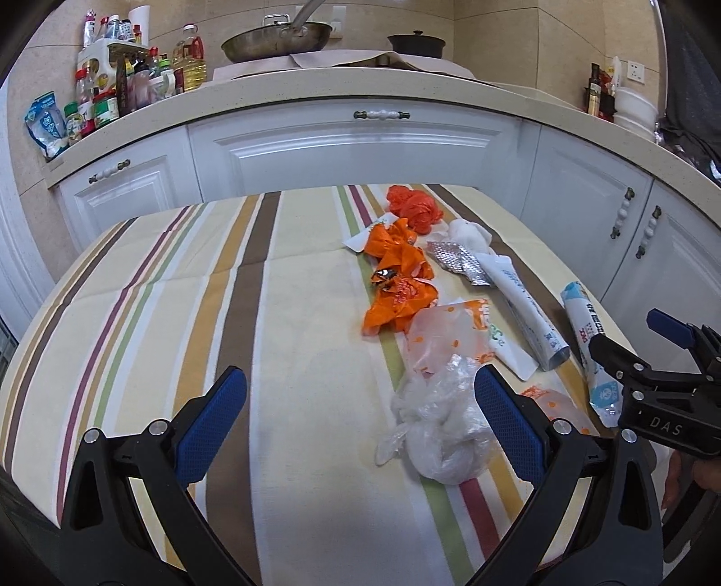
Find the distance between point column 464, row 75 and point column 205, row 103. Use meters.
About 0.655 m
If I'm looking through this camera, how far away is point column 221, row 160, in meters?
About 0.461 m
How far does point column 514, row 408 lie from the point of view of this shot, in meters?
About 0.077 m
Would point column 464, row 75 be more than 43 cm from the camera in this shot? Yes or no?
Yes
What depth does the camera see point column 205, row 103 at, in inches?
About 14.2 in
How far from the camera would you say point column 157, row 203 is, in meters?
About 0.448 m
